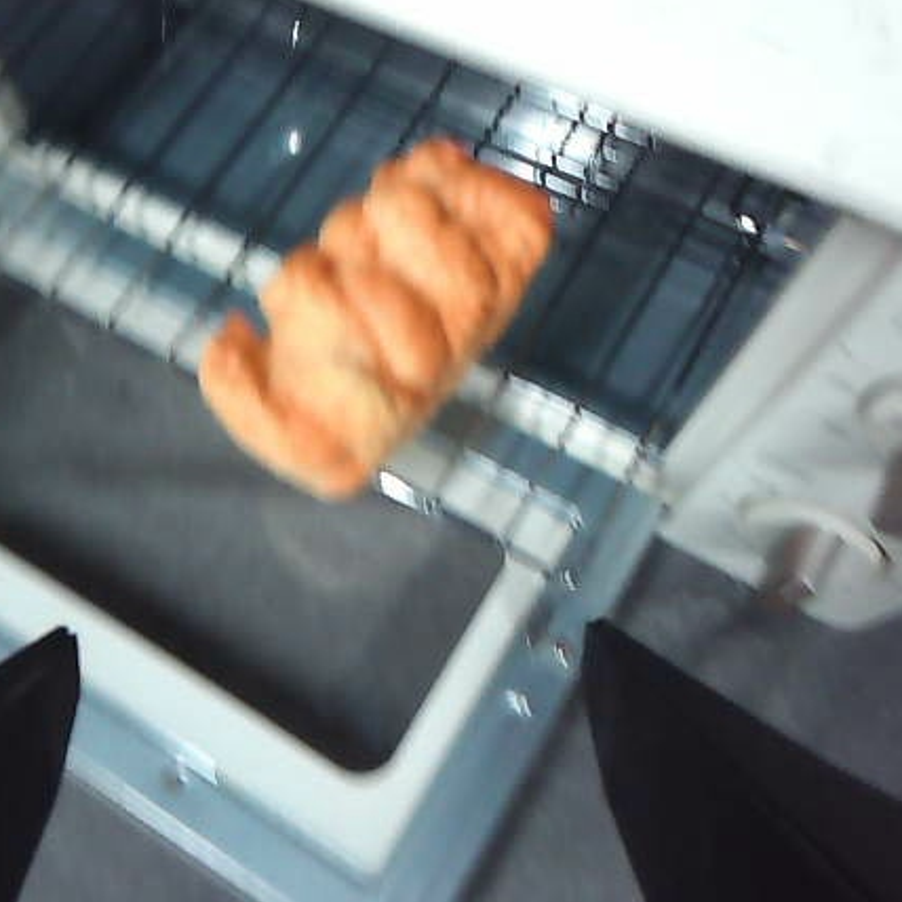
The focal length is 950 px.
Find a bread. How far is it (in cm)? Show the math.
Location: (412, 281)
Endpoints: (248, 450), (512, 177)
Size in pixels = √((512 - 248)² + (450 - 177)²) = 380 px
Actual size ≈ 10.0 cm
Distance = focal length · actual size / size in pixels = 950 · 10.0 / 380 = 25.0 cm
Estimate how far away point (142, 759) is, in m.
0.286
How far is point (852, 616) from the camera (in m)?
0.283
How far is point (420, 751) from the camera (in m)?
0.285
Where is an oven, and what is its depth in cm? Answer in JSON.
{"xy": [736, 371], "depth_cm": 21.4}
